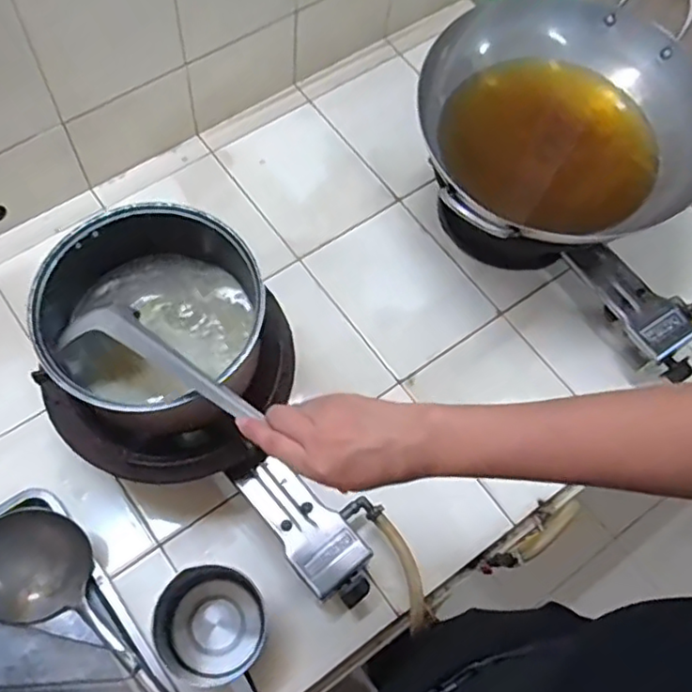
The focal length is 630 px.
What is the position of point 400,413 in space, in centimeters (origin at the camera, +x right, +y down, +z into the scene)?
(4.0, 5.3, 48.0)

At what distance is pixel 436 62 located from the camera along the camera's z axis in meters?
0.857

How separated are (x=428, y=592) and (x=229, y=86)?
81.9 cm

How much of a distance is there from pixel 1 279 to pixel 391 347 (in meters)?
0.586

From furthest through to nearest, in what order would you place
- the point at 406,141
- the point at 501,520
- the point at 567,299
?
the point at 406,141 > the point at 567,299 > the point at 501,520

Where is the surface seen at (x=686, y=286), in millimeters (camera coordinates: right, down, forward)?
(575, -95, 1133)

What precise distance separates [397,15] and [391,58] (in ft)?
0.223

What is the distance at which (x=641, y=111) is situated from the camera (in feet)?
3.113

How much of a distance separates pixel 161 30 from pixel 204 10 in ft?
0.224

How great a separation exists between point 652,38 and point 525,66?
17.8 cm

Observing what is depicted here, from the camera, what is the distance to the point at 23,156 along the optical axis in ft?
2.907

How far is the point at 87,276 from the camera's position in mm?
731

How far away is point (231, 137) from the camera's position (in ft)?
3.507

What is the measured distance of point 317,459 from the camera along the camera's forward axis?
1.500 ft

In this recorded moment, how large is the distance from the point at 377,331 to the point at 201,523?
0.375 meters

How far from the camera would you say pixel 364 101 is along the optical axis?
1169 millimetres

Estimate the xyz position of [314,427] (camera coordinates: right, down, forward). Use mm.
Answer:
(-25, 62, 466)

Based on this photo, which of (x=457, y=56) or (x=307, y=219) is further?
(x=307, y=219)

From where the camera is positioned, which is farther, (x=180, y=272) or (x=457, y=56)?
(x=457, y=56)

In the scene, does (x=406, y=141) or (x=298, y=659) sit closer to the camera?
(x=298, y=659)

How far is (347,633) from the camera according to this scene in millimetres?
784

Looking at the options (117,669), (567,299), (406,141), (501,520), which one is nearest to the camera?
(117,669)

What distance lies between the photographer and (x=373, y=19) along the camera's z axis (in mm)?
1172
